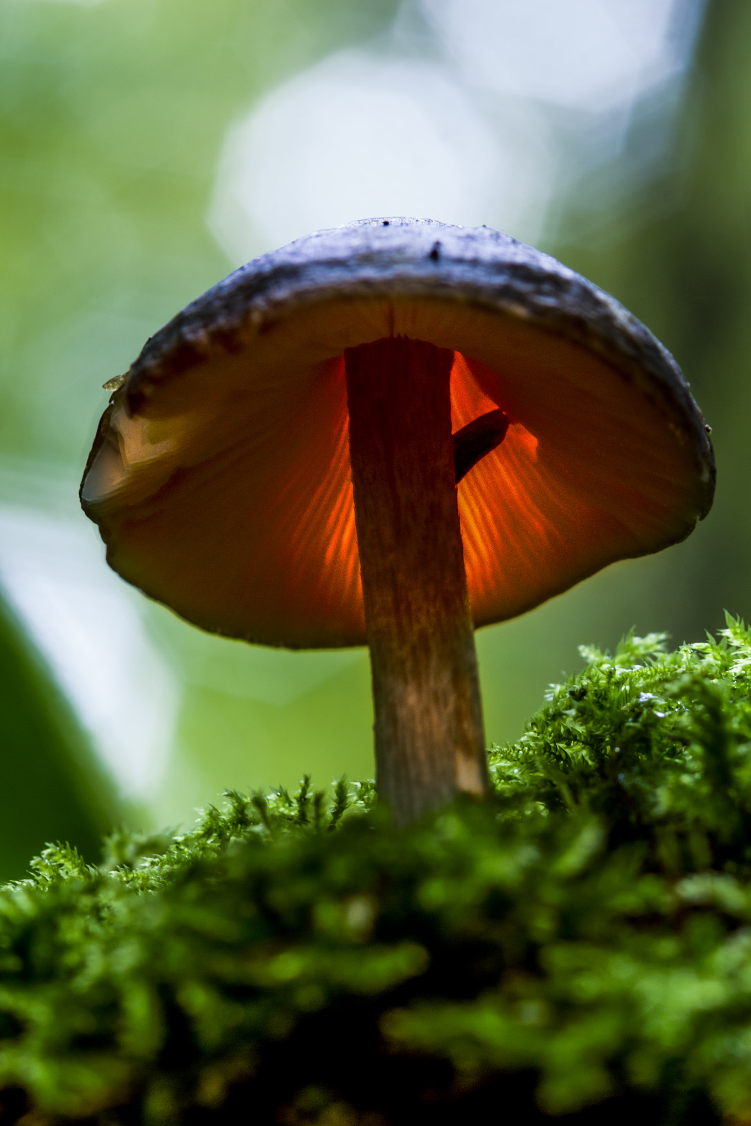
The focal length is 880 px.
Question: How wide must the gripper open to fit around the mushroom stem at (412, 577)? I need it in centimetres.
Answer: Approximately 1 cm.

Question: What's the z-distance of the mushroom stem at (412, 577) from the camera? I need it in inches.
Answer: Approximately 3 in.

